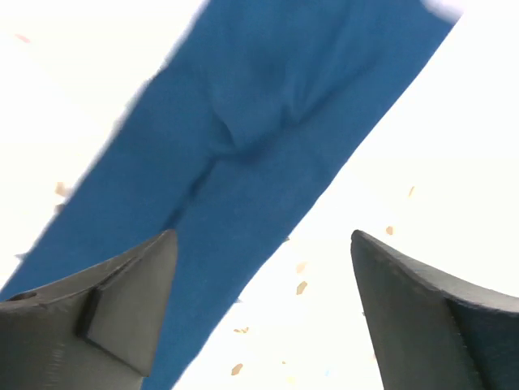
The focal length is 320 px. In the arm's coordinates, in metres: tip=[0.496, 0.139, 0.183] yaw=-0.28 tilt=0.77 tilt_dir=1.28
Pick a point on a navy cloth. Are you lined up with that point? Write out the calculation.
Navy cloth: pixel (233, 141)
Where the gripper would land if lowered straight down: (263, 199)
Error right in the picture ≈ -0.029 m
Error up in the picture ≈ 0.057 m
Picture right, in the arm's axes = (cos(yaw), sin(yaw)) = (cos(-0.28), sin(-0.28)) = (0.961, -0.276)
Picture up, in the arm's axes = (-sin(yaw), cos(yaw)) = (0.276, 0.961)
Move = error right × picture right + error up × picture up = -0.029 × (0.961, -0.276) + 0.057 × (0.276, 0.961) = (-0.012, 0.063) m
Goal = tip + move = (0.496, 0.139) + (-0.012, 0.063) = (0.484, 0.202) m
Length of the move = √((-0.012)² + 0.063²) = 0.064 m
Lined up (within 0.02 m)? 0.064 ≥ 0.02, so no
